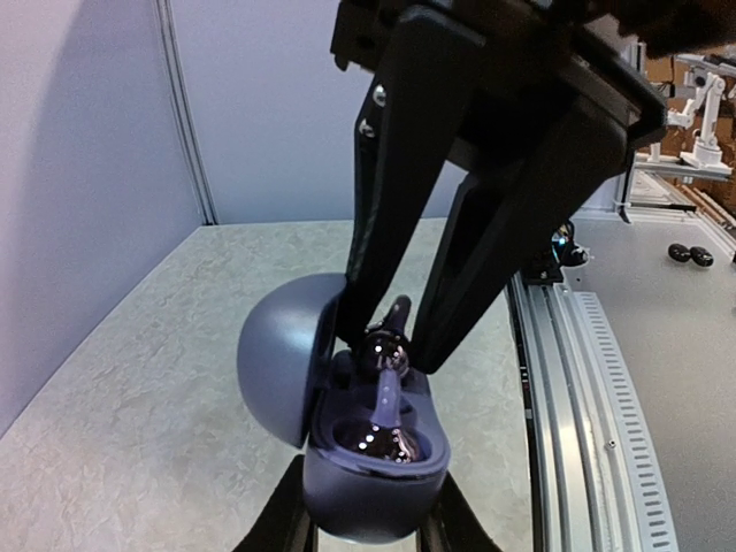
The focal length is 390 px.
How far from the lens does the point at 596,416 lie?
0.358 meters

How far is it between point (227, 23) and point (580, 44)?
0.892 m

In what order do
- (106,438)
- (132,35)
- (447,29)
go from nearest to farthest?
(447,29), (106,438), (132,35)

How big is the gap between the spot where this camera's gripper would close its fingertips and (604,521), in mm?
323

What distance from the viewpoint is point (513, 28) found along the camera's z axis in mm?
74

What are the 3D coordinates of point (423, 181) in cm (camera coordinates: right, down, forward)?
(1.3, -1.9, 8.3)

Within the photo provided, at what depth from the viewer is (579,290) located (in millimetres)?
554

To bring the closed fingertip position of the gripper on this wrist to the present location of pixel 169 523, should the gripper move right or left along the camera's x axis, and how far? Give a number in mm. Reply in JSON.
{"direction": "left", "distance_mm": 196}

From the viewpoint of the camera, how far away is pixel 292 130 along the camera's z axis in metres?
0.838

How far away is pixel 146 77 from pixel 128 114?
0.111m

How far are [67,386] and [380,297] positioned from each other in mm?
627

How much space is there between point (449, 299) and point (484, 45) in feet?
0.200

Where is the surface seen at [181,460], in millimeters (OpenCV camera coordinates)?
(-205, 212, 371)

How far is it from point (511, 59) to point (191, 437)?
1.532 ft

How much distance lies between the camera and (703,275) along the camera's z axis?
531mm

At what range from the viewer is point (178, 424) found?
0.416 meters

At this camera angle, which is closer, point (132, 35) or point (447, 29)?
point (447, 29)

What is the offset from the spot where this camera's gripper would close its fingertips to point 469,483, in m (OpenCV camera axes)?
(0.099, 0.149, 0.233)

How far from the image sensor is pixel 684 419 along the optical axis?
32.1 centimetres

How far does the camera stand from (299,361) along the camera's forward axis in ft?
0.208

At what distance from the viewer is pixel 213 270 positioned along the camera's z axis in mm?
734

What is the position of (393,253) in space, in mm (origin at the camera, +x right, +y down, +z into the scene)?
(7, -4, 89)

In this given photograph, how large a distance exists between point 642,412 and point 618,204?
1.893ft

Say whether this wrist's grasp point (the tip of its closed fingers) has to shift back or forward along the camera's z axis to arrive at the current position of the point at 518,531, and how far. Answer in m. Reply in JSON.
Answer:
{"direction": "forward", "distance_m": 0.181}

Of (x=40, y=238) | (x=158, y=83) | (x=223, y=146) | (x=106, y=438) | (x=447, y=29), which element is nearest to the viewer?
(x=447, y=29)

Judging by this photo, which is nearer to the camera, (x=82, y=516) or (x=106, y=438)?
(x=82, y=516)

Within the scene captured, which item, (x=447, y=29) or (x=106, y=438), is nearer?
(x=447, y=29)
